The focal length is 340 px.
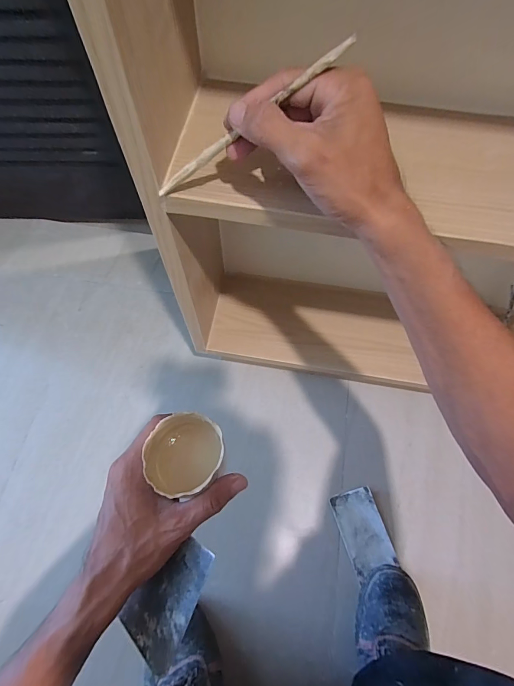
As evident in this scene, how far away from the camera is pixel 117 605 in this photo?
0.260 m

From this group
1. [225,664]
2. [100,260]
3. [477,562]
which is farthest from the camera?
[100,260]

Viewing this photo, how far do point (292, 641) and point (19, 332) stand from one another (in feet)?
2.540

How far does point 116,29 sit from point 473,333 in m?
0.286

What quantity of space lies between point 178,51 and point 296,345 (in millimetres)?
427

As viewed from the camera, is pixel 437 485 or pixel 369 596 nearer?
pixel 369 596

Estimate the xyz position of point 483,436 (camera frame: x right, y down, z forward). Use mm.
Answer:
(166, 68, 251)

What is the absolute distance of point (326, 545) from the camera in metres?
0.587

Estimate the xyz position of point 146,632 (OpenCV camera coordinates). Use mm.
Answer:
(-88, 231, 274)

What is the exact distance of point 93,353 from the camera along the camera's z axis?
71.5 centimetres

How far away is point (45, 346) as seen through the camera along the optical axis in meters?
0.719

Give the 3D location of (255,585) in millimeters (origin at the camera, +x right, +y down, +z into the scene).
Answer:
(-2, 396, 561)

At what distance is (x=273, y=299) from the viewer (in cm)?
63.6

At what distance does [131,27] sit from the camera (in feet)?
0.686

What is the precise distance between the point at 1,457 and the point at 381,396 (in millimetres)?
728

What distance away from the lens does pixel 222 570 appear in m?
0.565

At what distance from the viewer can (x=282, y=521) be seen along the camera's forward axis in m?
0.602

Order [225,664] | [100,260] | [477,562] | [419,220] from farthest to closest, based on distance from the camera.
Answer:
[100,260], [477,562], [225,664], [419,220]

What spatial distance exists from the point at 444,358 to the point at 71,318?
0.741 meters

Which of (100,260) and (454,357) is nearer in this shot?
(454,357)

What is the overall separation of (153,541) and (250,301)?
0.445m

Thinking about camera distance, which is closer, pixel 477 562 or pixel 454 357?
pixel 454 357

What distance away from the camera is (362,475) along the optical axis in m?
0.628
